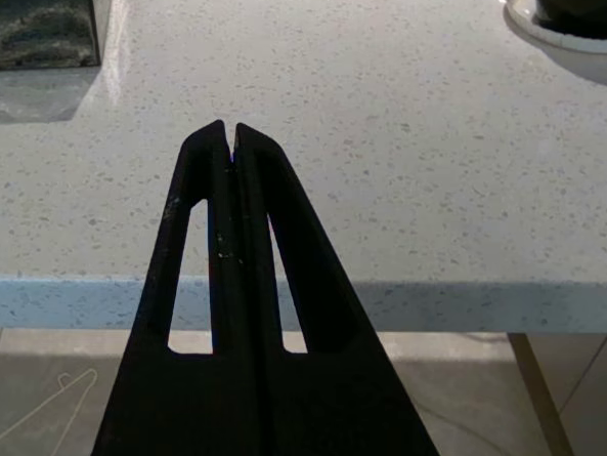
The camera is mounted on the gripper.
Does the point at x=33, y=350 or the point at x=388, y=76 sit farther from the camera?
the point at x=33, y=350
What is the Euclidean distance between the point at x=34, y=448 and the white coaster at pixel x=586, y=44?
1024 millimeters
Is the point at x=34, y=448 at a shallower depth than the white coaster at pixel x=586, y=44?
no
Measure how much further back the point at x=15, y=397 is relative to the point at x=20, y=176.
798 millimeters
